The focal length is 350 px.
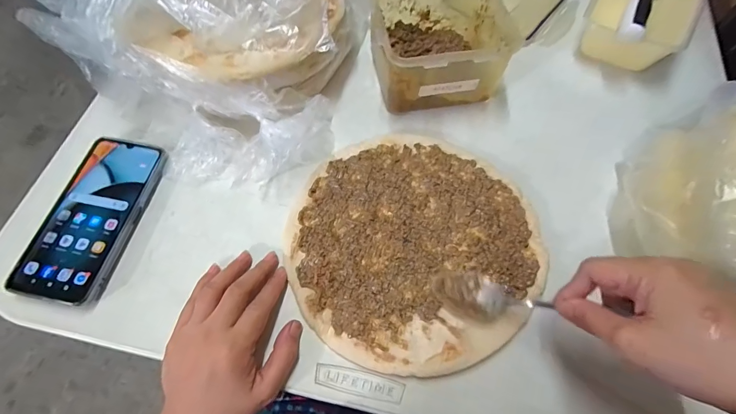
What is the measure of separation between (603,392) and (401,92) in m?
0.34

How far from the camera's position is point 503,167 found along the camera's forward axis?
15.34 inches

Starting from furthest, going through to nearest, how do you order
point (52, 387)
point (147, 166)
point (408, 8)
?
point (52, 387), point (408, 8), point (147, 166)

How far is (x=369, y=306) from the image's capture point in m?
0.32

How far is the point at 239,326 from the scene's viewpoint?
0.930ft

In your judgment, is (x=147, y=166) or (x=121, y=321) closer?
(x=121, y=321)

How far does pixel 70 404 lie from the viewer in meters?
0.91

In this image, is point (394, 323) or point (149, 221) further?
point (149, 221)

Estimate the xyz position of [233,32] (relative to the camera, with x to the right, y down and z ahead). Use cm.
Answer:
(-13.3, -17.2, 34.2)

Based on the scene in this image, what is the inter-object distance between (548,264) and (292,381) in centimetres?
25.4

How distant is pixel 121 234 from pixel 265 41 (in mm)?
236

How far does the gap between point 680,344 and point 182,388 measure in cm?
32.7

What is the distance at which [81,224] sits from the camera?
1.097ft

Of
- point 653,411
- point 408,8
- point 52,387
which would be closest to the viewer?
point 653,411

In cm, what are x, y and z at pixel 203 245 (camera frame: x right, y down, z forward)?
(-16.4, 3.9, 34.8)

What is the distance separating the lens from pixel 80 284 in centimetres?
31.2

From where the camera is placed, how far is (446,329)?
30.7cm

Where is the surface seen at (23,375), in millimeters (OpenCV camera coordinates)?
(-908, 445, 917)

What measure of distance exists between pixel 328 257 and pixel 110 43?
0.28 meters

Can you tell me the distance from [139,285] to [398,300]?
0.800 ft

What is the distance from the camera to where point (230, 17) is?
335 mm

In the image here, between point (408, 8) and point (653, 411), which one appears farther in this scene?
point (408, 8)

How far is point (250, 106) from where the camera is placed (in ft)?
1.16
